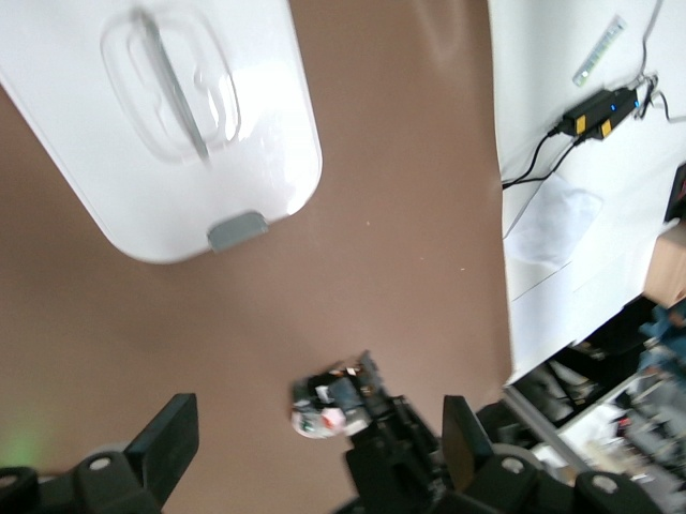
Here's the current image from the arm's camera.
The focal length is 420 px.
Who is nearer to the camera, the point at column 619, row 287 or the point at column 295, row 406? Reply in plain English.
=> Of the point at column 619, row 287 and the point at column 295, row 406, the one in front from the camera's view is the point at column 295, row 406.
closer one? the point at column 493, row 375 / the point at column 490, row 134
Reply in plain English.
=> For the point at column 493, row 375 versus the point at column 490, row 134, closer to the camera is the point at column 490, row 134.
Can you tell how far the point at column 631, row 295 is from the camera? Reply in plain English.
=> The point at column 631, row 295 has a depth from the camera of 137.2 cm.
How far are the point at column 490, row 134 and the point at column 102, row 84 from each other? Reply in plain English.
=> The actual distance between the point at column 490, row 134 and the point at column 102, row 84 is close to 62.0 cm.
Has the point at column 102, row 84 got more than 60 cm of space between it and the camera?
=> No.
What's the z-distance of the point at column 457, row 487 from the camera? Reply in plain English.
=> Seen from the camera, the point at column 457, row 487 lies at a depth of 12.8 cm.
